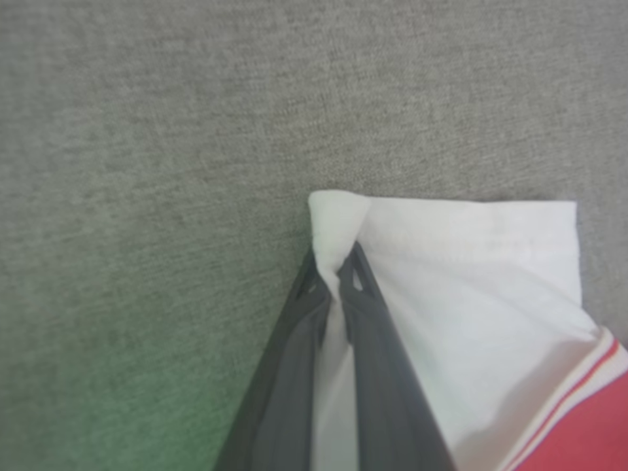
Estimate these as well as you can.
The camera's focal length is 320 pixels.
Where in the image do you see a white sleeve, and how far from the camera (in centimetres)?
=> (470, 275), 9.5 cm
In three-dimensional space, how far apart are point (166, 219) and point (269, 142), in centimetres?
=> ~3.2 cm
